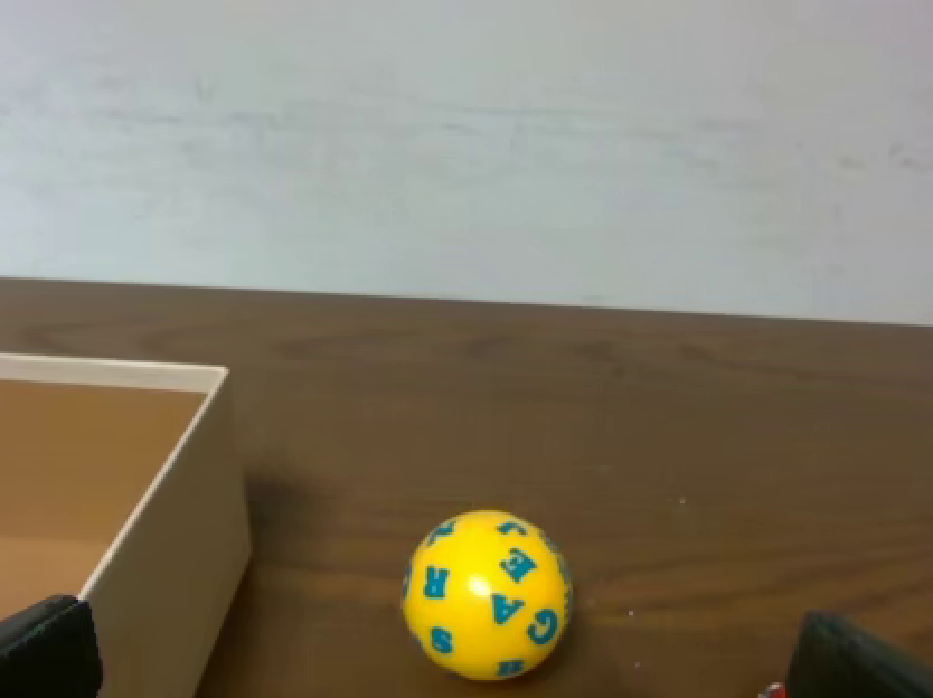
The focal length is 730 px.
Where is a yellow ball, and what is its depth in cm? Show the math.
Location: (486, 580)
Edge pixels: (413, 557), (563, 632)
Apparent size = sqrt((563 - 413)^2 + (632 - 557)^2) = 168 px
Physical size ≈ 6.2 cm
Distance = focal length * physical size / apparent size = 730 * 6.2 / 168 = 26.9 cm
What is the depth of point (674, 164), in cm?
54.3
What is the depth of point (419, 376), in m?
0.50
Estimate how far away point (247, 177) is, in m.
0.56
